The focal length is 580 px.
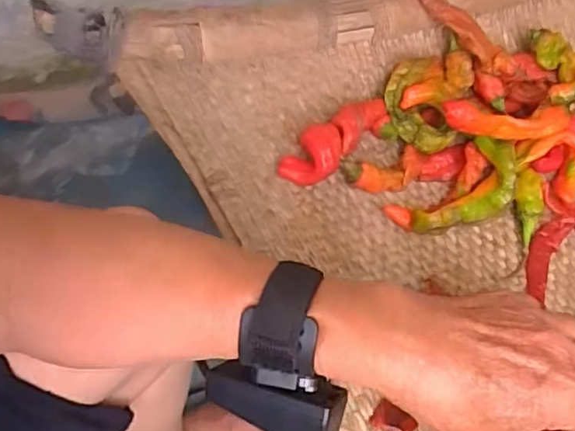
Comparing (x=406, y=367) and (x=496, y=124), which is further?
(x=496, y=124)

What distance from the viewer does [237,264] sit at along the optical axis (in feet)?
0.936

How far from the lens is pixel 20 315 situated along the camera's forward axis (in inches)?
10.69

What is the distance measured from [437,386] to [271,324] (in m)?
0.079

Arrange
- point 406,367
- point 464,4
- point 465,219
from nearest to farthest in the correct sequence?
1. point 406,367
2. point 465,219
3. point 464,4

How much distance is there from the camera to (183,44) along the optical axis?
43.7 cm

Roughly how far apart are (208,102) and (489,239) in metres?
0.239

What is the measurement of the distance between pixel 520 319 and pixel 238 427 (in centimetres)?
46.0

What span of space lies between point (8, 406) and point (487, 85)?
1.312 feet

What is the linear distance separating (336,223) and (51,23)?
252 millimetres

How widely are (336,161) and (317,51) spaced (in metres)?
0.101

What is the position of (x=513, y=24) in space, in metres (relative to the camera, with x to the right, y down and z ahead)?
(0.205, -0.173, 0.492)

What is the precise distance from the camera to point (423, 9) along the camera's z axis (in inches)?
18.11

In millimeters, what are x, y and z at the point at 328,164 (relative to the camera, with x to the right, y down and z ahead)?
(31, -38, 418)

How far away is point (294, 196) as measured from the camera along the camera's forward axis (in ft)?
1.429

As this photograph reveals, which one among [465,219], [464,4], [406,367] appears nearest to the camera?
[406,367]

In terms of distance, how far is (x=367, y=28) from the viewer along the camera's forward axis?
0.456 metres

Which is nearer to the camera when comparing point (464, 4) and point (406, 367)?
point (406, 367)

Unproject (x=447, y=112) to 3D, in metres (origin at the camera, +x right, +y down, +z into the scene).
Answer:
(0.119, -0.076, 0.414)

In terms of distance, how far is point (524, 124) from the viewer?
1.402 feet

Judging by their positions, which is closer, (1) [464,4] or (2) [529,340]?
(2) [529,340]

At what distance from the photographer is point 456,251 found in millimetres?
425

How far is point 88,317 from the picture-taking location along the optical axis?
27.0 centimetres
